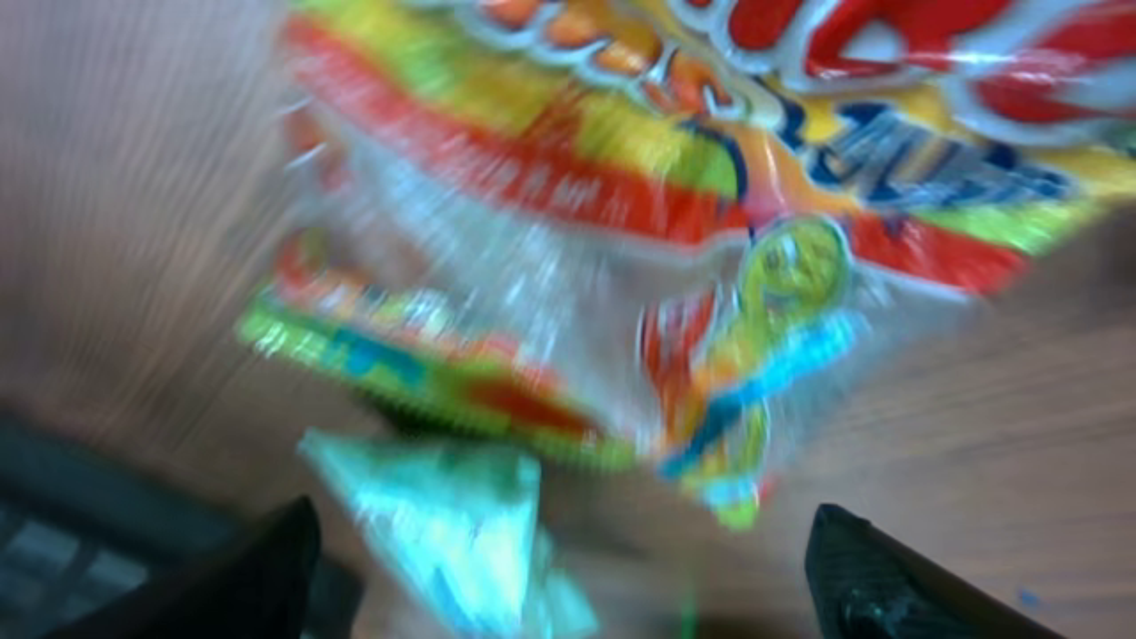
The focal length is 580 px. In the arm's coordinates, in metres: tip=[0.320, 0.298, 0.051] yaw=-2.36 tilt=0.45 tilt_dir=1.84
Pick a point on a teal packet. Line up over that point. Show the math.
Teal packet: pixel (439, 497)
Where the gripper would land: (624, 281)
Error right in the picture ≈ -0.045 m
Error up in the picture ≈ -0.071 m
Picture right, in the arm's axes = (cos(yaw), sin(yaw)) = (cos(-2.36), sin(-2.36)) = (-0.710, -0.704)
Picture up, in the arm's axes = (-sin(yaw), cos(yaw)) = (0.704, -0.710)
Move = error right × picture right + error up × picture up = -0.045 × (-0.710, -0.704) + (-0.071) × (0.704, -0.710) = (-0.018, 0.082) m
New position = tip + move = (0.320, 0.298) + (-0.018, 0.082) = (0.302, 0.380) m
Length of the move = √((-0.018)² + 0.082²) = 0.084 m
Lined up already (within 0.02 m)? 0.084 ≥ 0.02, so no
